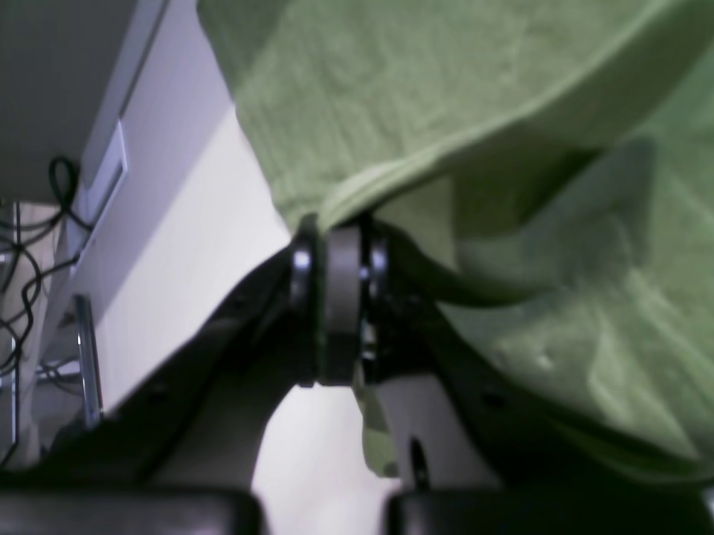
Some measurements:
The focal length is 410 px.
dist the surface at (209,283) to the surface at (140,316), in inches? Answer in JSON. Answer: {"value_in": 5.4}
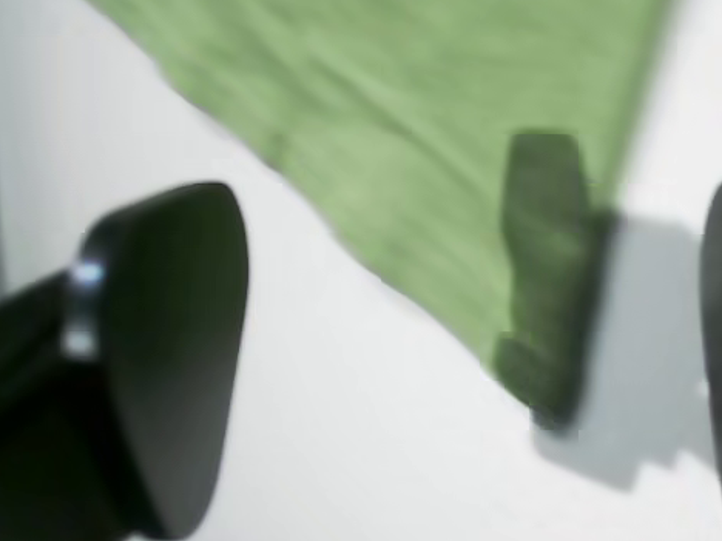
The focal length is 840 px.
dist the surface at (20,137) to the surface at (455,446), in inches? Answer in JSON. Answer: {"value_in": 13.4}
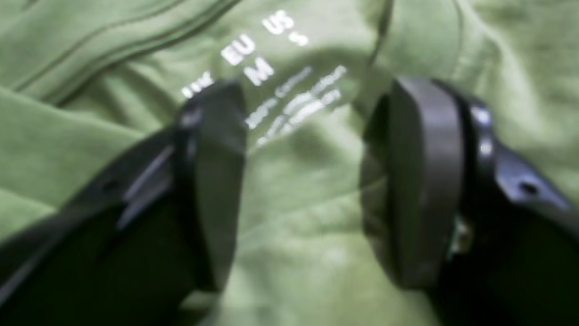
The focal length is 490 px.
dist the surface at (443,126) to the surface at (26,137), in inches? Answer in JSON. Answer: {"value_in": 3.8}
